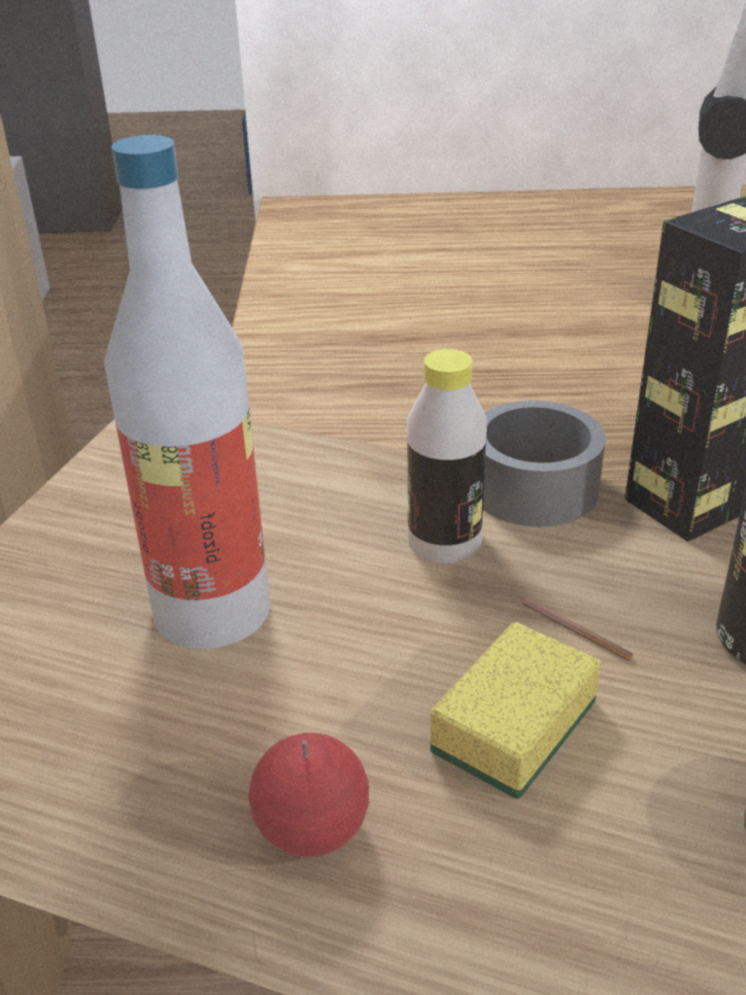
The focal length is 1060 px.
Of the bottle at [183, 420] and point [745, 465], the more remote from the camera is point [745, 465].
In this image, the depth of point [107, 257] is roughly 348.4 centimetres.
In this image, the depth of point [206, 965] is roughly 49.0 centimetres.
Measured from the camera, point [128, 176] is 51.4 centimetres away.
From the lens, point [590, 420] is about 78.1 centimetres away.
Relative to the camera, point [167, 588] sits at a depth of 64.0 centimetres.
